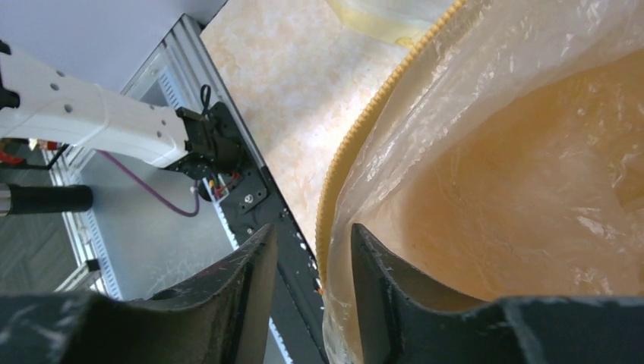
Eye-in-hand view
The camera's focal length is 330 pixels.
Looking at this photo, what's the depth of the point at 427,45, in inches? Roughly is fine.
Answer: 5 inches
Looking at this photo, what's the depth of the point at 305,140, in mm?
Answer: 505 millimetres
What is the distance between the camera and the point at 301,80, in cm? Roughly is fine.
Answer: 51 centimetres
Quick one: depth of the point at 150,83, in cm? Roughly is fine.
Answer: 68 centimetres
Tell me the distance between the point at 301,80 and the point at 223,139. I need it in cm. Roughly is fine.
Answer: 15 centimetres
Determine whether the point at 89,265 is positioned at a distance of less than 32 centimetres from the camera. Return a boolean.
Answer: false
